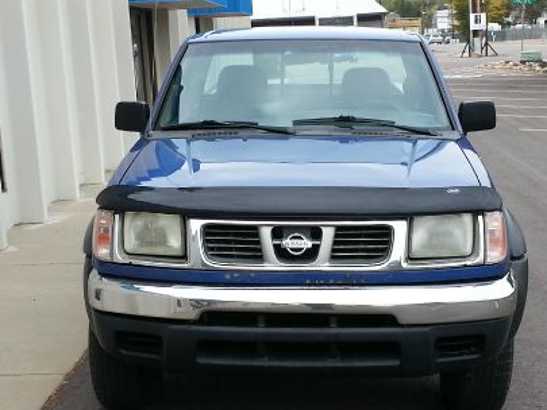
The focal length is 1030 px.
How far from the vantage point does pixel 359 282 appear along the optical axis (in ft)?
13.8

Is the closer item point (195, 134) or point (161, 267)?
point (161, 267)

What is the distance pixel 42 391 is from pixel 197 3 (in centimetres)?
1477

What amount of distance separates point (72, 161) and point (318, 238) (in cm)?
850

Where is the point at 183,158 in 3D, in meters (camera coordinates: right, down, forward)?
(-0.43, -0.22, 4.87)

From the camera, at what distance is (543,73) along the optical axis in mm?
40491

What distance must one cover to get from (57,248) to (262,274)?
5.37 metres

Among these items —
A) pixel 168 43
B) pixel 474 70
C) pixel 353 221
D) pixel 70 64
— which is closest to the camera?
pixel 353 221

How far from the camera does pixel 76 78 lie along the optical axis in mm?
13735

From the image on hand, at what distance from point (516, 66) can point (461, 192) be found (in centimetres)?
4310

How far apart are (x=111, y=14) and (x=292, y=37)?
964cm

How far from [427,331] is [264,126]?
169 cm

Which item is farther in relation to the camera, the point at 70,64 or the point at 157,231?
the point at 70,64

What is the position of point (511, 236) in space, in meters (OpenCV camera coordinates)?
(1.08, 0.14, 4.65)

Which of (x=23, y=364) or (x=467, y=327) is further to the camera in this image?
(x=23, y=364)

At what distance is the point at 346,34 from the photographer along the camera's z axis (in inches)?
244

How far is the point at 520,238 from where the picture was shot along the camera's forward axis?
15.5 ft

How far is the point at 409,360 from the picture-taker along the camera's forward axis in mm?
4219

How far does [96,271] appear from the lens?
4.47 m

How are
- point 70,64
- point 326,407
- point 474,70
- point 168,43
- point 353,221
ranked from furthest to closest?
point 474,70 → point 168,43 → point 70,64 → point 326,407 → point 353,221

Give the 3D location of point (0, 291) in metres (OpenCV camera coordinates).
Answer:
(-2.04, 0.65, 7.67)

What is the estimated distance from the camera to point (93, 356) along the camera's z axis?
4855mm

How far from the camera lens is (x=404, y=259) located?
4.25 metres
